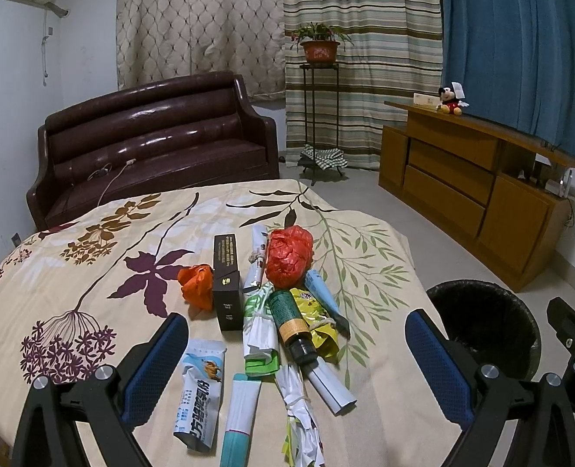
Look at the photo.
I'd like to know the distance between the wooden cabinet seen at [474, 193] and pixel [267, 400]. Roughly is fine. 1.39 m
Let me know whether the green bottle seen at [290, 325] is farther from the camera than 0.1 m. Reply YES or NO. YES
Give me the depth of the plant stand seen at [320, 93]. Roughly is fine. 1.99 m
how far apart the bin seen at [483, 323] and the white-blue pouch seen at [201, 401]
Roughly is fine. 0.51 m
